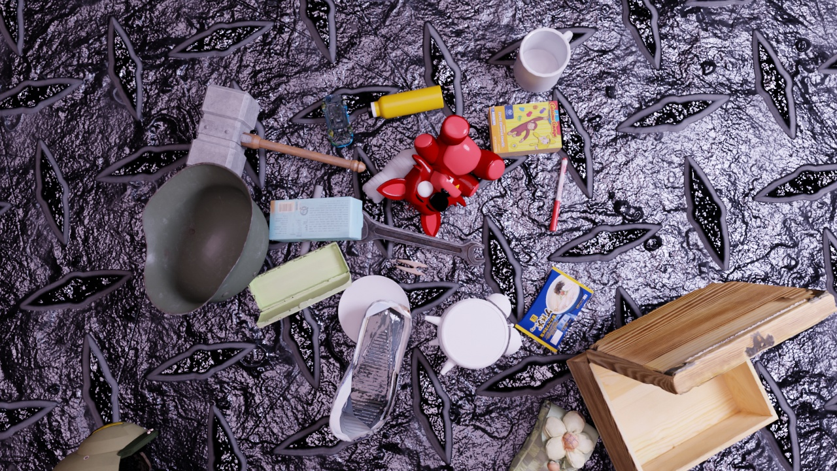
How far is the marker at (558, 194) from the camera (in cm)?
113.9
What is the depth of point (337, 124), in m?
1.138
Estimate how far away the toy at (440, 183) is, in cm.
109.7
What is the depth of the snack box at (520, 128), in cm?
113.6
